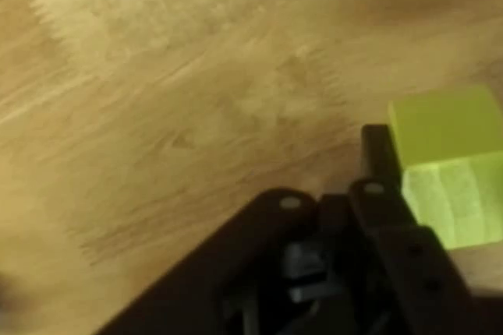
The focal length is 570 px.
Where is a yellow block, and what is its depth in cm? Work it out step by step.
Pixel: (463, 199)
Endpoints: (449, 90), (474, 246)
Span in the image = sqrt((474 - 449)^2 + (246 - 90)^2) = 158 px
Actual span: about 4.2 cm
Distance from the camera = focal length * actual span / span in the image = 570 * 4.2 / 158 = 15.2 cm
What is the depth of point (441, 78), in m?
0.208
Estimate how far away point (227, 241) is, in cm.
10.6
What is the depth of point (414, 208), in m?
0.141
